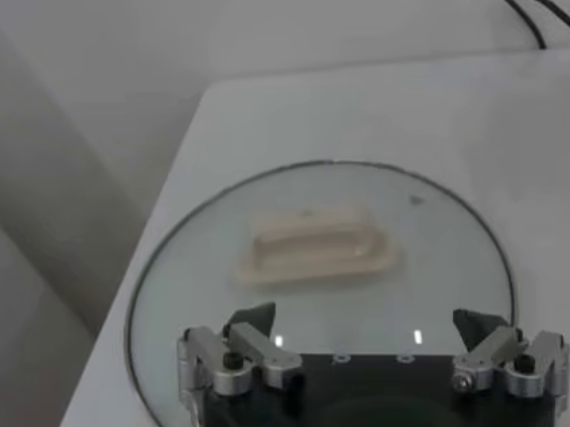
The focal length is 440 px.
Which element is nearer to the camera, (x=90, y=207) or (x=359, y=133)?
(x=359, y=133)

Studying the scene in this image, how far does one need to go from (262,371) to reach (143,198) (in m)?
0.597

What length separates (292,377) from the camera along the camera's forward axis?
0.151 metres

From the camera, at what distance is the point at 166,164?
67.3 centimetres

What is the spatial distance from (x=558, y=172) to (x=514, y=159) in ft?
0.136

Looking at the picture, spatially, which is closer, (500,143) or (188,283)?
(188,283)

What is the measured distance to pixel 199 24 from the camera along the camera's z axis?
0.557 metres

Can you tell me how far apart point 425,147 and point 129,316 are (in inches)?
12.11

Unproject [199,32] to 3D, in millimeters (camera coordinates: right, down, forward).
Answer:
(-104, -224, 563)

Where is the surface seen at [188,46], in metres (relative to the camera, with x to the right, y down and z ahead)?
(-0.119, -0.211, 0.574)

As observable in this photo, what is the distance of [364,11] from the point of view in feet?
1.760

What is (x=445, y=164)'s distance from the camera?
41.2 cm

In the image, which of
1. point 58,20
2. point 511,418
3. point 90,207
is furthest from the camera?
point 90,207

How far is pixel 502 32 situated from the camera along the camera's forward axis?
54.3 cm

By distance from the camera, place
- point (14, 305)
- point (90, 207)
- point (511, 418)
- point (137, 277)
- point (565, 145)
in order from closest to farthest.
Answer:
point (511, 418) → point (137, 277) → point (565, 145) → point (14, 305) → point (90, 207)

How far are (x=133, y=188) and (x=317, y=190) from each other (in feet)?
1.281

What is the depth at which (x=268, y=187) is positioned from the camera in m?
0.417

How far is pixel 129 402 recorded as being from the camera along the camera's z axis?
29.4cm

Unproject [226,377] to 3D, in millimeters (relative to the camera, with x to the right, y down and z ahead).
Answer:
(-19, 54, 150)

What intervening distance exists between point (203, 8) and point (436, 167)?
0.342 meters

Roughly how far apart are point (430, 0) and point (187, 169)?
35.7 centimetres

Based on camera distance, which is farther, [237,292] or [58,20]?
[58,20]

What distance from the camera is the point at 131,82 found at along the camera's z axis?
600 millimetres
